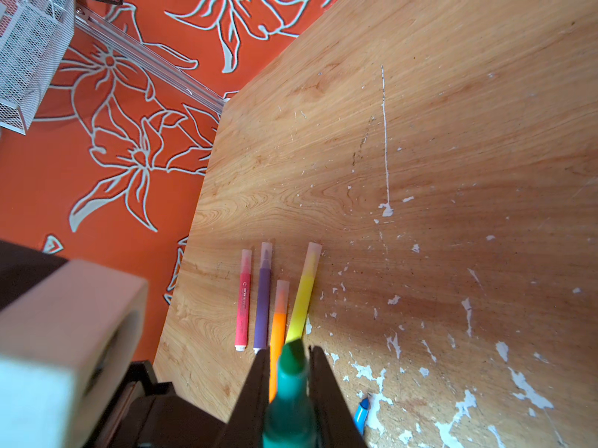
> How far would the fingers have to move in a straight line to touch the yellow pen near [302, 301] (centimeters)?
18.8 centimeters.
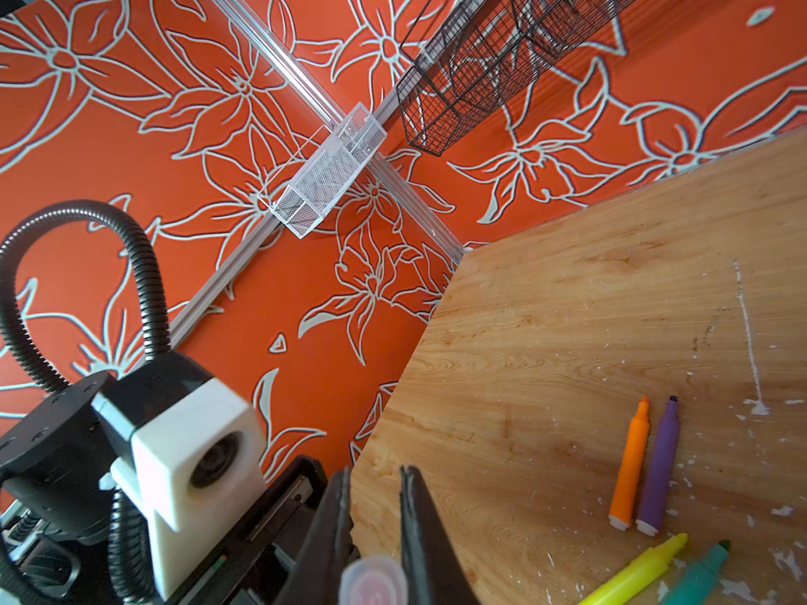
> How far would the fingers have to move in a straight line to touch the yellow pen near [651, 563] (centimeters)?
31.0 centimeters.
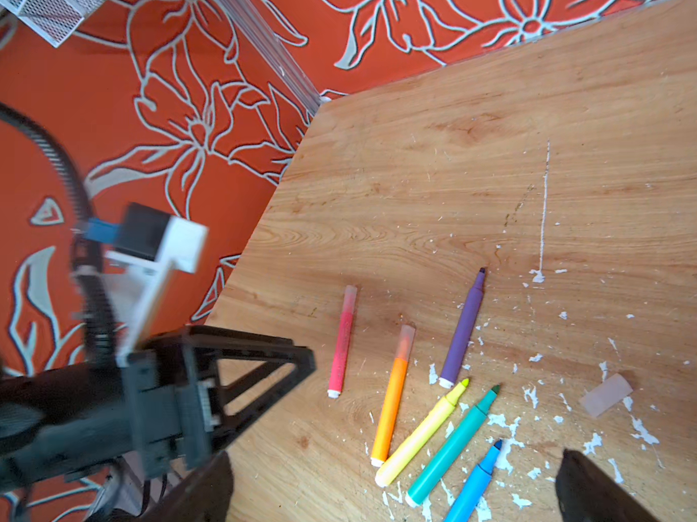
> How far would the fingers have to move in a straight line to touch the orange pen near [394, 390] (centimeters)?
27.1 centimeters.
